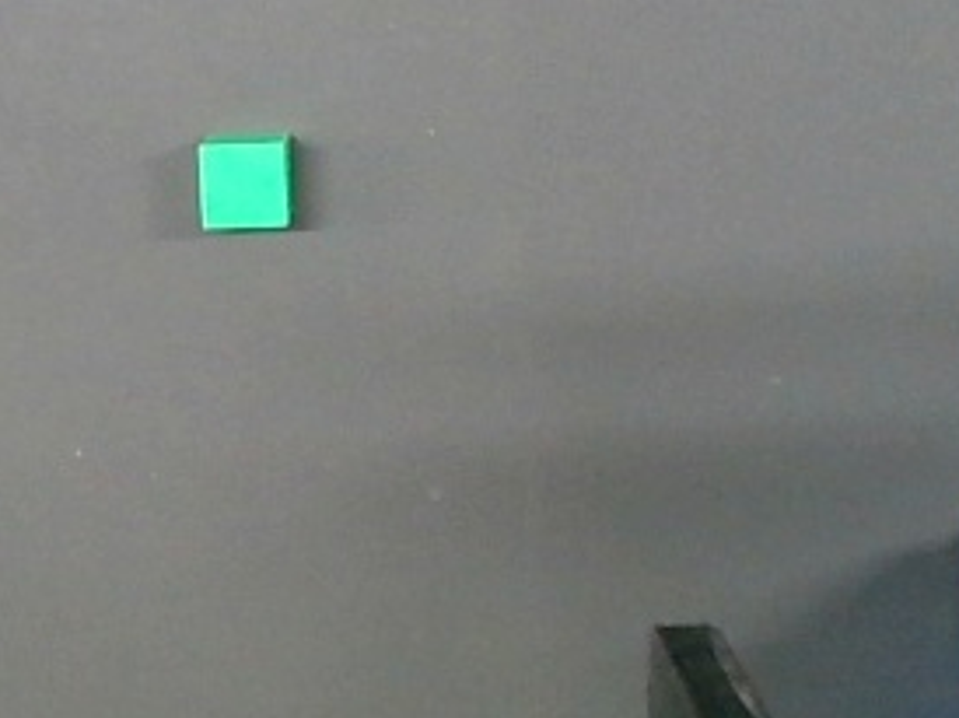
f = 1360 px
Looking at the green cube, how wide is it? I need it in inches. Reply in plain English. It measures about 1.5 in.
